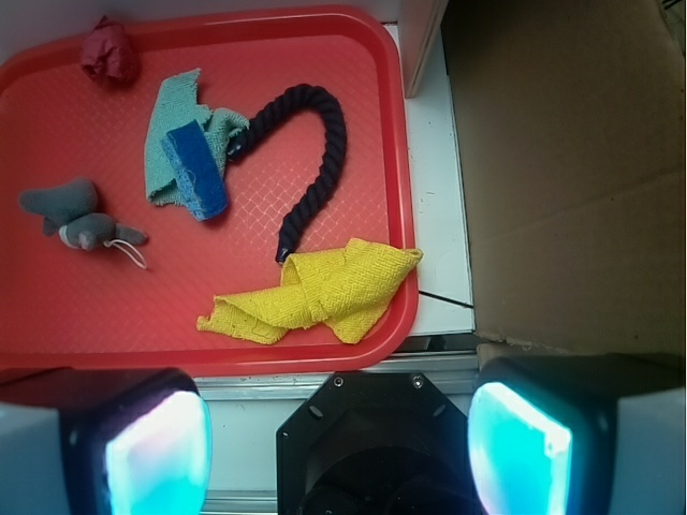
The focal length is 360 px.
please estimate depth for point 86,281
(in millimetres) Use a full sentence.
From the viewpoint of this photo, point 86,281 is 318 mm away.

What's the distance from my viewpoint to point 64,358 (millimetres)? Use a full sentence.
Measured from the camera, point 64,358 is 310 mm away.

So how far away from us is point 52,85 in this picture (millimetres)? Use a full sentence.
Measured from the camera, point 52,85 is 332 mm away.

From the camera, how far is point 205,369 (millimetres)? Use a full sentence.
Point 205,369 sits 301 mm from the camera.

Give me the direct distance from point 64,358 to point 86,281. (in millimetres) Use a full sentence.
The 3D distance between point 64,358 and point 86,281 comes to 74 mm.

